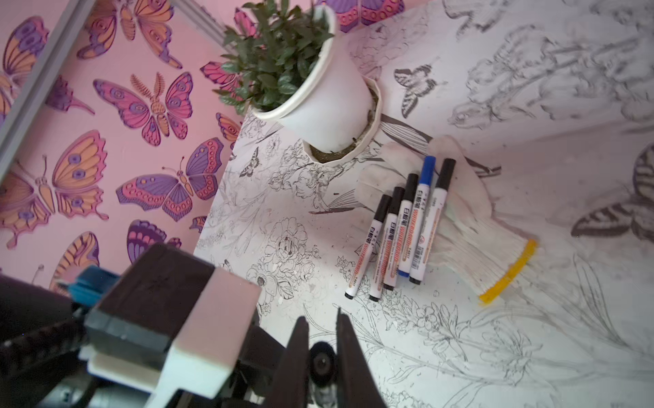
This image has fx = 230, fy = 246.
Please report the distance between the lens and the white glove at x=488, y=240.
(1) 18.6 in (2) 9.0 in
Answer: 2
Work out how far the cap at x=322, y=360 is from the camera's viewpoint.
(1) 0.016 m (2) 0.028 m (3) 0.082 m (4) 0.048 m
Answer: 3
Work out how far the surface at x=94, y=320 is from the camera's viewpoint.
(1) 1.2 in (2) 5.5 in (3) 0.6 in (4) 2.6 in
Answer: 4
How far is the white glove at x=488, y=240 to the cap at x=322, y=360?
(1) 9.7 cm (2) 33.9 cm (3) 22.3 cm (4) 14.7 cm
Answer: 3
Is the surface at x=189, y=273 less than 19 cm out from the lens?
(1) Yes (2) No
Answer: 1
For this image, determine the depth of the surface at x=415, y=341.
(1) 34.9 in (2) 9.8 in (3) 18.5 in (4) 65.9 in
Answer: 2
